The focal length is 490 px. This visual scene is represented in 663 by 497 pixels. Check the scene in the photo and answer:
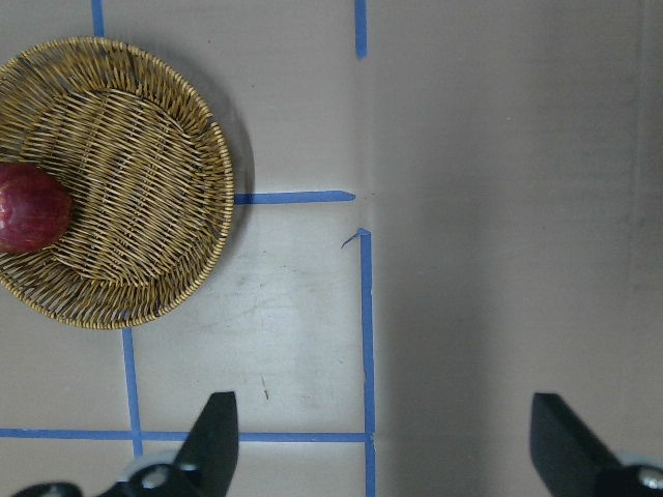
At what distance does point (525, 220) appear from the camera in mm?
428

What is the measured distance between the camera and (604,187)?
419mm

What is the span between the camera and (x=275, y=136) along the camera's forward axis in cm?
43.1

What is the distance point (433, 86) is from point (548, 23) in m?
0.106

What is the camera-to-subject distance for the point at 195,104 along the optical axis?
1.304 feet

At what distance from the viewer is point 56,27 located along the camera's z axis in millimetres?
428

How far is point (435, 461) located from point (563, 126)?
1.083ft

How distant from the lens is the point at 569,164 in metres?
0.418

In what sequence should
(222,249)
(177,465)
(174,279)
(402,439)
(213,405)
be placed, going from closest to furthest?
(177,465)
(213,405)
(222,249)
(174,279)
(402,439)

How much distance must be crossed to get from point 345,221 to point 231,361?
0.175 metres

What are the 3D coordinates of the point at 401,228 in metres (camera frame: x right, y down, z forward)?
(0.055, -0.018, 0.436)

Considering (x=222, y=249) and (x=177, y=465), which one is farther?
(x=222, y=249)

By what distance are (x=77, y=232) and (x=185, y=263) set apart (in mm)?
108

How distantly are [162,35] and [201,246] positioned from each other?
0.618ft

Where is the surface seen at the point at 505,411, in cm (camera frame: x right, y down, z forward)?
(15.5, 15.4, 45.6)

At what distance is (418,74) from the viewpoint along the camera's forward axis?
414mm

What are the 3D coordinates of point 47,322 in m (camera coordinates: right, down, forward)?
(-0.287, 0.073, 0.472)

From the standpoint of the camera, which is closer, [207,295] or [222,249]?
[222,249]

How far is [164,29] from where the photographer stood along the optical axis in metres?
0.422

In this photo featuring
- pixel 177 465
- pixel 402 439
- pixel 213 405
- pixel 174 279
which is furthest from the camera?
pixel 402 439

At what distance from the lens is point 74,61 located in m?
0.409

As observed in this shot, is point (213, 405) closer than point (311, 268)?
Yes

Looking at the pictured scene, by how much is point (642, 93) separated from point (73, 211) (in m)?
0.511
